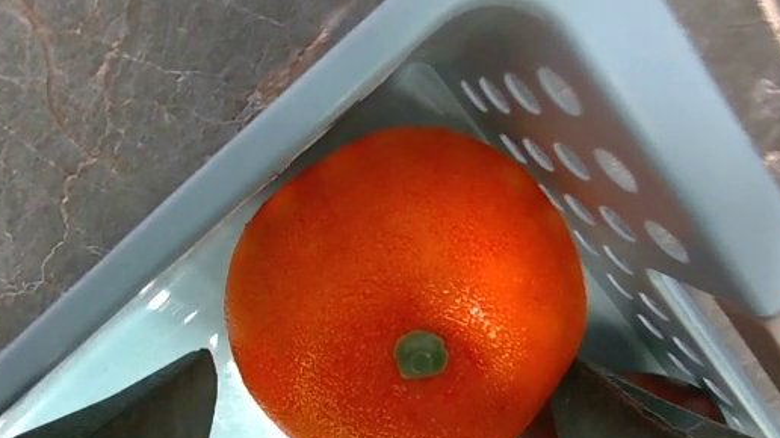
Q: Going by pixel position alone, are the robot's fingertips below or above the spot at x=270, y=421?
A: above
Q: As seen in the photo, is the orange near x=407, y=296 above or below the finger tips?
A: above
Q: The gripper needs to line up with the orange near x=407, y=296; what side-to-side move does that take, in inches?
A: 0.2 in right
